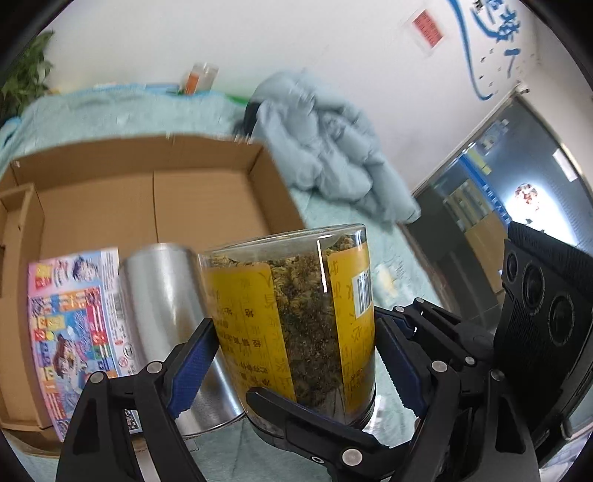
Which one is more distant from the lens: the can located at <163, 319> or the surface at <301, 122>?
the surface at <301, 122>
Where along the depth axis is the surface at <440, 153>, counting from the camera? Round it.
180 centimeters
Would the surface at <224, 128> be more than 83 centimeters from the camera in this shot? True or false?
false
